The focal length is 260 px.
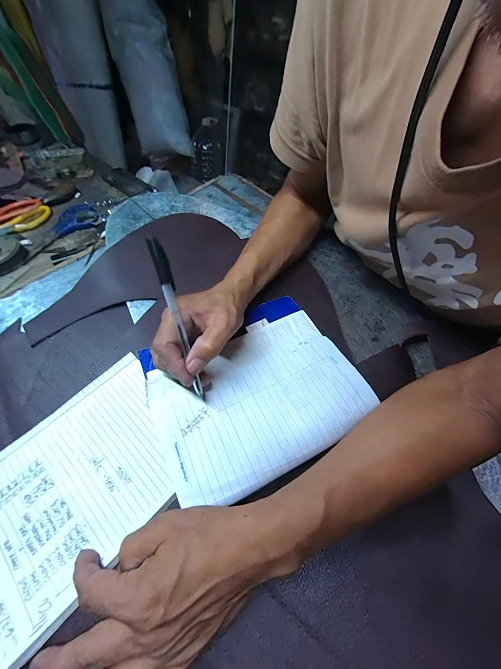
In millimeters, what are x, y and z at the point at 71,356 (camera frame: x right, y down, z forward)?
(-220, 27, 317)

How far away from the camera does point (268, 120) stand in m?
1.539

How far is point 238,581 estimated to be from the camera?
0.177m

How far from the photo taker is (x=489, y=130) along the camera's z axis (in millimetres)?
143

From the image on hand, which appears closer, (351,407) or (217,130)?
(351,407)

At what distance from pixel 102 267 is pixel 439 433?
1.457ft

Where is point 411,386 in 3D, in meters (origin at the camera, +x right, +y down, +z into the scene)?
(0.161, 0.052, 0.258)

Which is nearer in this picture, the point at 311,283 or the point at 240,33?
the point at 311,283

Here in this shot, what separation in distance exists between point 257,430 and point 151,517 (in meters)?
0.116

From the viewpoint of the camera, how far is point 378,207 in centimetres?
22.5

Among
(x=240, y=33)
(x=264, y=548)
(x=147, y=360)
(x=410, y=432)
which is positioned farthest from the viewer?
(x=240, y=33)

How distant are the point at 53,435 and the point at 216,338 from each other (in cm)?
18.8

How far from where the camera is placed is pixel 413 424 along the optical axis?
220 millimetres

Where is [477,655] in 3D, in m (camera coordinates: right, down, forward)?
(0.165, 0.233, 0.188)

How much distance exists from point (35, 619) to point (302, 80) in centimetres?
46.6

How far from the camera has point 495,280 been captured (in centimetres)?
19.4

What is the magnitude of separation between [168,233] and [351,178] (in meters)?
0.287

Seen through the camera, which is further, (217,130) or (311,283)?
(217,130)

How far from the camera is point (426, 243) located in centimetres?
22.3

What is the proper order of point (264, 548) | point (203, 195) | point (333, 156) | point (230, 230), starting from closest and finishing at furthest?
1. point (264, 548)
2. point (333, 156)
3. point (230, 230)
4. point (203, 195)

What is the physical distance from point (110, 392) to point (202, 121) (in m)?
1.745

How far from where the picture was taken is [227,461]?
0.779 feet

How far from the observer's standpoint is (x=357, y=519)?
0.193m
